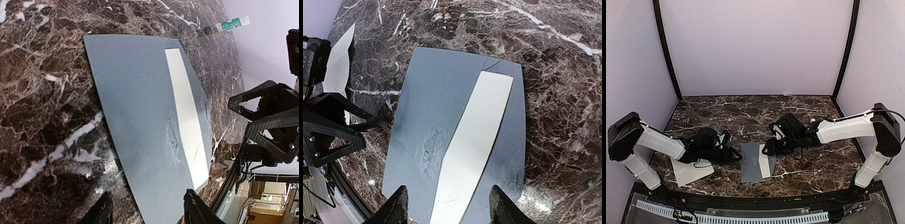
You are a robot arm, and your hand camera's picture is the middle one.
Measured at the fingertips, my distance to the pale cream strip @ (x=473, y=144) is 6 cm.
